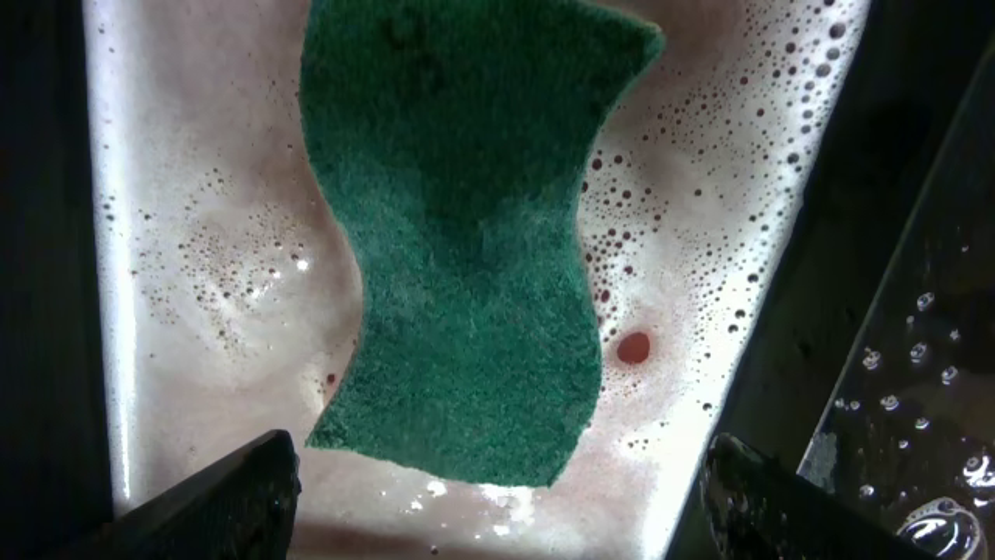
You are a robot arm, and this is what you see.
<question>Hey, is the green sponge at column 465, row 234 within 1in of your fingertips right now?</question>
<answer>no</answer>
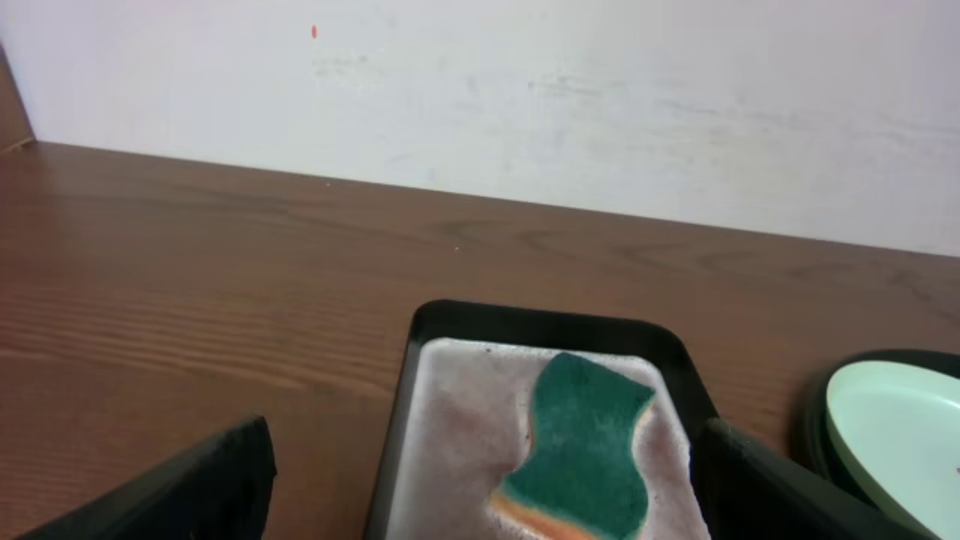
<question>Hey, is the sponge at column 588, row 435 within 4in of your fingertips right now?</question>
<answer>no</answer>
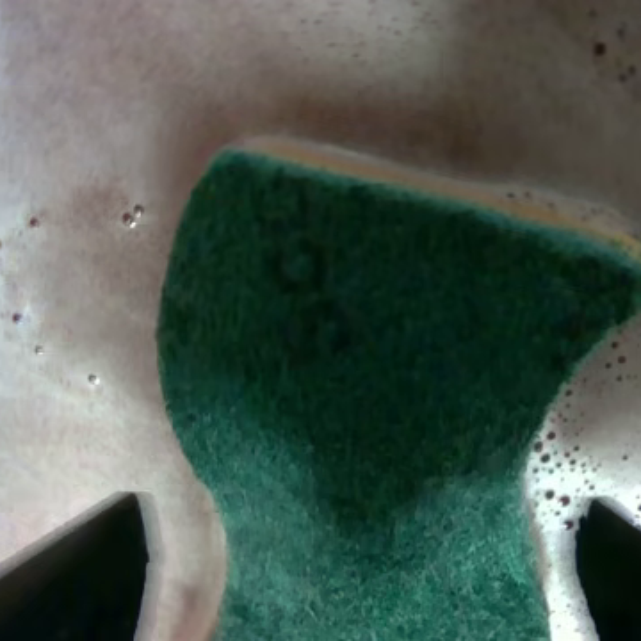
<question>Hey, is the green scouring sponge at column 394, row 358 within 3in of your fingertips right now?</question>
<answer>yes</answer>
